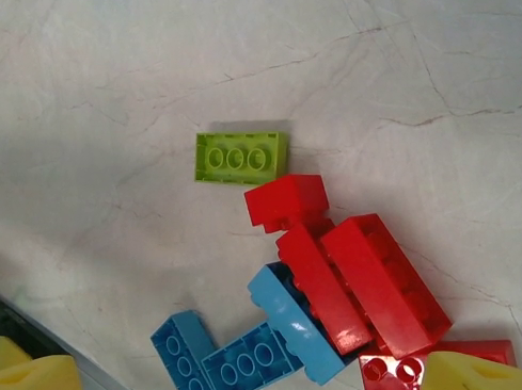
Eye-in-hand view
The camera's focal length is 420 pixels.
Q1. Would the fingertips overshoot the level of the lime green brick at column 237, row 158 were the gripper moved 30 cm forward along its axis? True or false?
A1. true

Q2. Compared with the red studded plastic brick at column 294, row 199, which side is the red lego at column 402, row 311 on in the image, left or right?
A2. right

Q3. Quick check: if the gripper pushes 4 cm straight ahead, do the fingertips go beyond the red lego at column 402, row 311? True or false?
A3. false

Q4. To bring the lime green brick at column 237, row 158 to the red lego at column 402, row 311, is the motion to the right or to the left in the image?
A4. right

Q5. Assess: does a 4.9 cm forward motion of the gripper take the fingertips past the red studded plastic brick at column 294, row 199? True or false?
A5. false

